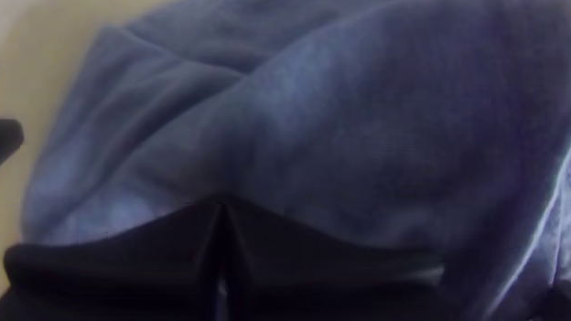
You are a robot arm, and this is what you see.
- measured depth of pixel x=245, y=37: 144 millimetres
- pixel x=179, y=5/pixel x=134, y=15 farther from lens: pixel x=134, y=15
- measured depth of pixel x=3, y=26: 570 millimetres
